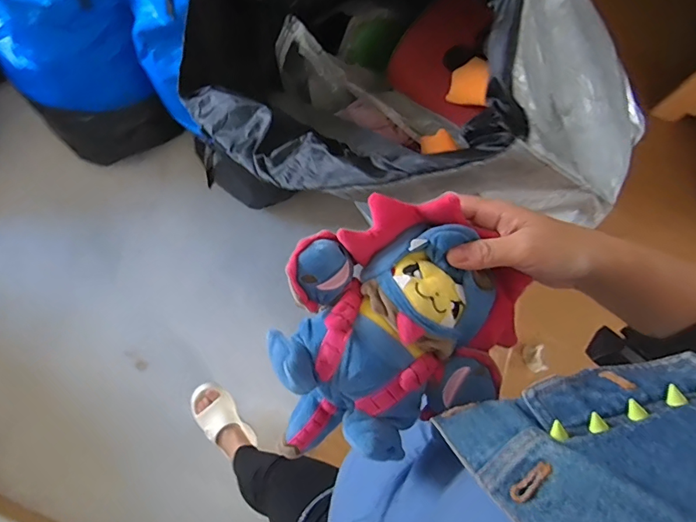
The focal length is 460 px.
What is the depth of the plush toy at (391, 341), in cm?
36.5
